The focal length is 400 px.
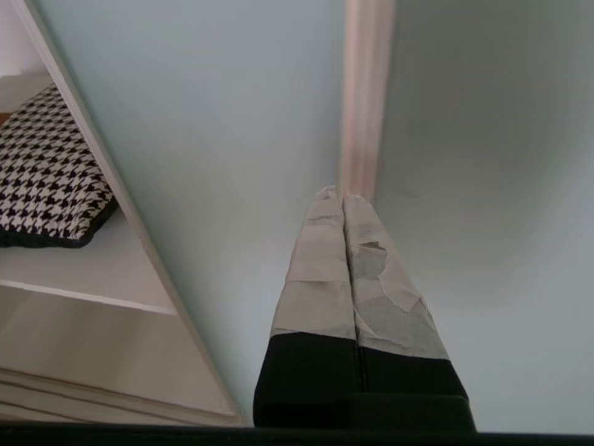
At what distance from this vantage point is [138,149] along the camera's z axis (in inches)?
10.04

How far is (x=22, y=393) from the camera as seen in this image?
900mm

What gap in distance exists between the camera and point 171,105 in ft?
0.738

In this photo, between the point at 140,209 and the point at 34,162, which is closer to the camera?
the point at 140,209

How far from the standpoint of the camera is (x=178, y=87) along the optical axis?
0.708ft

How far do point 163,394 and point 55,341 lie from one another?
0.311 metres

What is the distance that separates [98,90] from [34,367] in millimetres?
957

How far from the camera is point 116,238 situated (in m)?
0.599

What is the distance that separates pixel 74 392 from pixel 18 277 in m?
0.468

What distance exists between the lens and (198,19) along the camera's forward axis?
0.186m

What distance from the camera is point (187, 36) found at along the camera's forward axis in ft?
0.635

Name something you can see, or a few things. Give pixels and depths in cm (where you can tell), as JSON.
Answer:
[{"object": "door glass", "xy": [226, 155]}, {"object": "cushion", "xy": [21, 179], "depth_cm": 54.8}]

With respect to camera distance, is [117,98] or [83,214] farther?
[83,214]

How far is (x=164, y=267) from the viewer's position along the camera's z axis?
35.5 centimetres

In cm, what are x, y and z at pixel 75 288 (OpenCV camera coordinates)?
(-30.5, 9.0, 55.0)

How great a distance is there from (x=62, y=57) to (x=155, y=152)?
6.9 cm

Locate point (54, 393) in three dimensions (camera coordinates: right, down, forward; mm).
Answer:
(-550, 386, 899)

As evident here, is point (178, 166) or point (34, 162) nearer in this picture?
point (178, 166)
